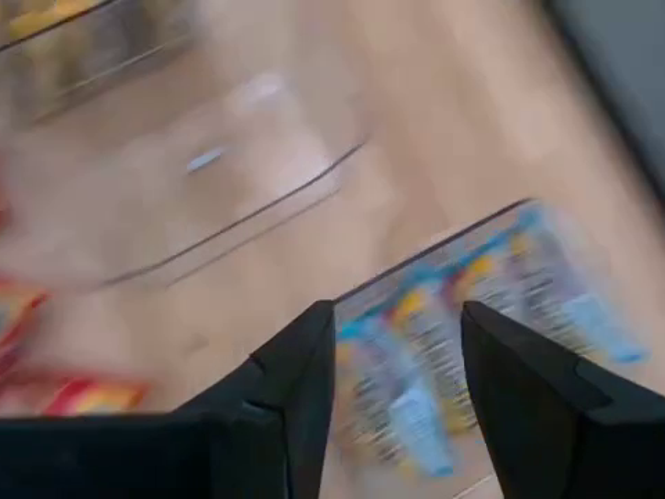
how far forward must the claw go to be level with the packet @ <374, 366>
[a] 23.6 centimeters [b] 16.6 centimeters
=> [a] 23.6 centimeters
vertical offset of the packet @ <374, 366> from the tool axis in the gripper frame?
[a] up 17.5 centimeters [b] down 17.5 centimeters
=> [b] down 17.5 centimeters
